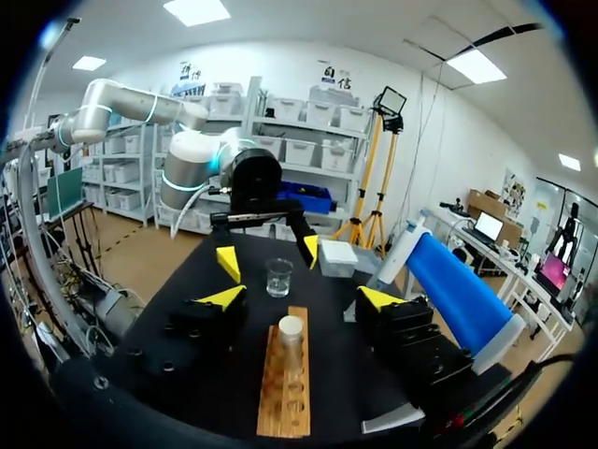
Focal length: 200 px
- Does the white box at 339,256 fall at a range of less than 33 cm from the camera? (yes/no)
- No
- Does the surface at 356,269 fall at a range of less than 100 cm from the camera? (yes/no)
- Yes
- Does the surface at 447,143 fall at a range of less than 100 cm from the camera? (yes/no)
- No
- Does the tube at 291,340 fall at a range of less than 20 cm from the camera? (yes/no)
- No
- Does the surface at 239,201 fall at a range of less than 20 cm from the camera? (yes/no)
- No
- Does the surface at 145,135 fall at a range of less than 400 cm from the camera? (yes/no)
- Yes
